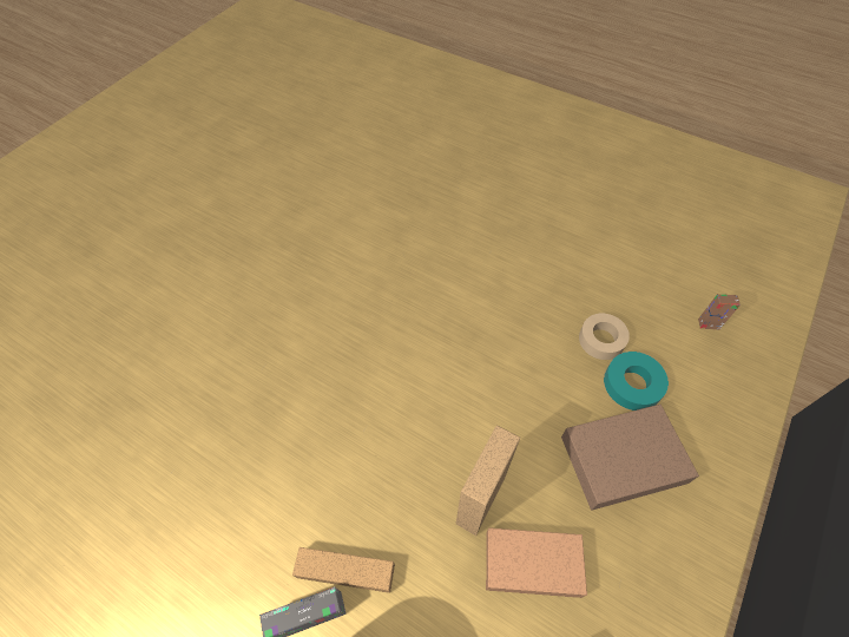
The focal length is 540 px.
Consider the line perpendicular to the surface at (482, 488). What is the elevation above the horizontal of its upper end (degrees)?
90

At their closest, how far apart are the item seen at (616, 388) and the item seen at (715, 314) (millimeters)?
95

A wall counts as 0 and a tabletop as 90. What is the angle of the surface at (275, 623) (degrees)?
90

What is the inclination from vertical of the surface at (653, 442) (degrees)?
90

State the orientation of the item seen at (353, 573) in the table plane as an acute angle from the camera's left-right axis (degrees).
8

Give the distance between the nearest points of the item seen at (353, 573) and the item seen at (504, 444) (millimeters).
75

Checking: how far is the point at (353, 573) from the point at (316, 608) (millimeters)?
47

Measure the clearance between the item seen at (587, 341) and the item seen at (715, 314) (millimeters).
103

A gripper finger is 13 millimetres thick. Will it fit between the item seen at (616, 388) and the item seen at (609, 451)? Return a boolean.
False

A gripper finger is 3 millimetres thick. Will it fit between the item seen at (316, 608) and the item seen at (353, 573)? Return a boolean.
True

